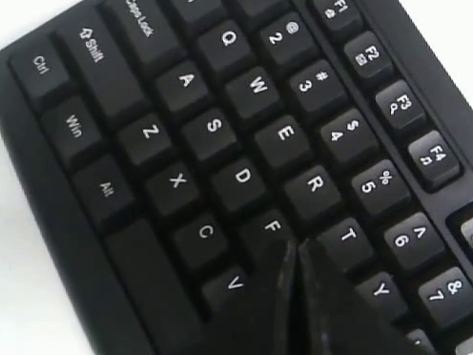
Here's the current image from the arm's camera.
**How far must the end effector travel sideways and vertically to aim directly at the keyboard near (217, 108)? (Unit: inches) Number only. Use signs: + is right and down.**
(-1.0, -1.5)

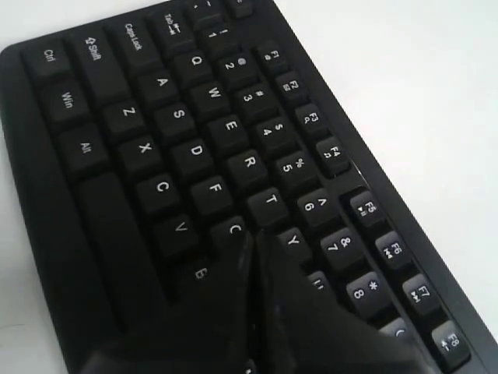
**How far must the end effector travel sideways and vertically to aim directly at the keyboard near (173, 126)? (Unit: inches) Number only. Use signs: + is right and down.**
(-1.3, -1.3)

